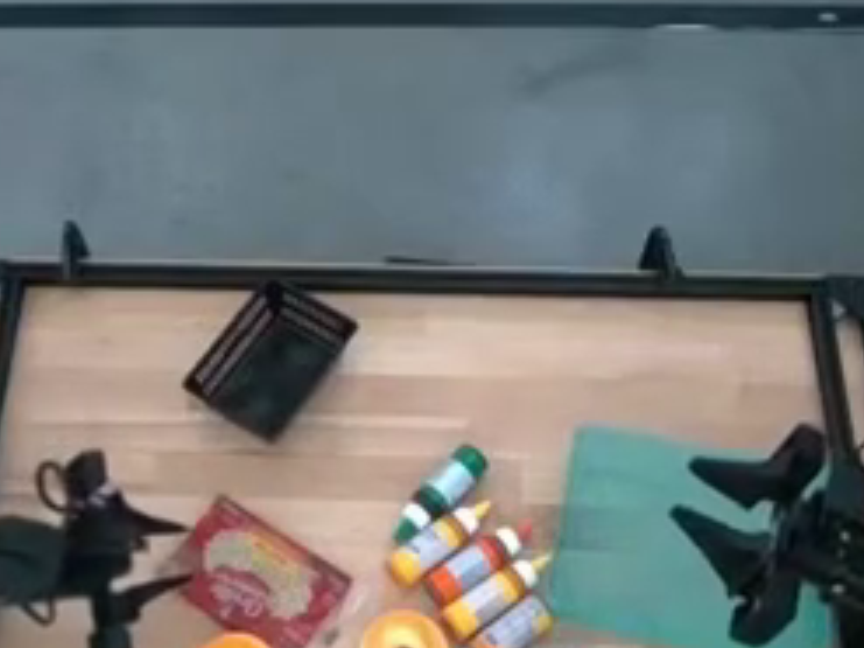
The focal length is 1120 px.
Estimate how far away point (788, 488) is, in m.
0.87
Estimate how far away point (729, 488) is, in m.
0.89
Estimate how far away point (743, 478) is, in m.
0.87
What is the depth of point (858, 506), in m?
0.78
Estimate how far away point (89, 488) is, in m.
0.92
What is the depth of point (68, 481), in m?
0.95
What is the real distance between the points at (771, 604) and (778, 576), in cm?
2.4
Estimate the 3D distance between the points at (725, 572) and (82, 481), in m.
0.52
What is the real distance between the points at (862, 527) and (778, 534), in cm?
8.0
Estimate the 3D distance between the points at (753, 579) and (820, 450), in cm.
13.0
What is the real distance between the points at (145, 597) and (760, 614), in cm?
49.0
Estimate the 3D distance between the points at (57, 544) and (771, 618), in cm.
54.7
